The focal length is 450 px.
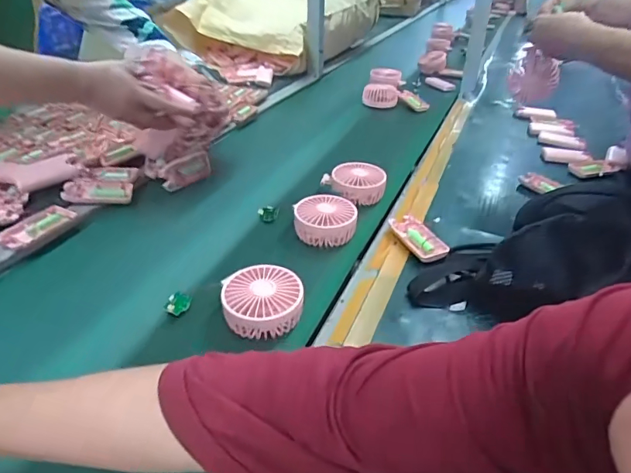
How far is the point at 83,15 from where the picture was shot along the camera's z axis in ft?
2.803

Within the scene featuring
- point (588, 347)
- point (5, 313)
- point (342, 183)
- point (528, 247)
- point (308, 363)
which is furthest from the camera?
point (342, 183)

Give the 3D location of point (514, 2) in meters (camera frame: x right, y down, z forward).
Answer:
(1.089, -1.278, 2.404)

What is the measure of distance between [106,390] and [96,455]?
0.043m

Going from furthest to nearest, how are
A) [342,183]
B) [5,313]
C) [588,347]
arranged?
[342,183], [5,313], [588,347]

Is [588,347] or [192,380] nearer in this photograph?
[588,347]

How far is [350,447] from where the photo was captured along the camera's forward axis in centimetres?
25.4

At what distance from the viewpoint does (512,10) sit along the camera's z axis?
2464 millimetres

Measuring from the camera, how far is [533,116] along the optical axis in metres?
1.017

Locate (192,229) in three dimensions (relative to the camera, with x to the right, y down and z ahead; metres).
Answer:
(-0.195, -0.011, 0.730)

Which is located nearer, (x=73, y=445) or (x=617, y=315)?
(x=617, y=315)

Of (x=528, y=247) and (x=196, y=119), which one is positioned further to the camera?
(x=196, y=119)

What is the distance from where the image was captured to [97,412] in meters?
0.319

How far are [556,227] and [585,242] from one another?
33mm

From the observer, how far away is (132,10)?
2.855ft

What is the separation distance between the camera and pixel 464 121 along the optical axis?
3.316 ft

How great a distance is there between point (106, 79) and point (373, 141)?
0.529 meters

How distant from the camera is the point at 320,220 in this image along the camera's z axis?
1.969 ft

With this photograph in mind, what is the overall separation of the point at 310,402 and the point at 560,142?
858 mm

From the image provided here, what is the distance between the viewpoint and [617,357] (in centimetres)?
19.1

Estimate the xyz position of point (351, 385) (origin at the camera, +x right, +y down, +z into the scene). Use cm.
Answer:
(2.1, 8.7, 26.2)

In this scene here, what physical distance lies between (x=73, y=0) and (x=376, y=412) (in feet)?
3.011

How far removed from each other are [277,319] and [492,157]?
637 millimetres
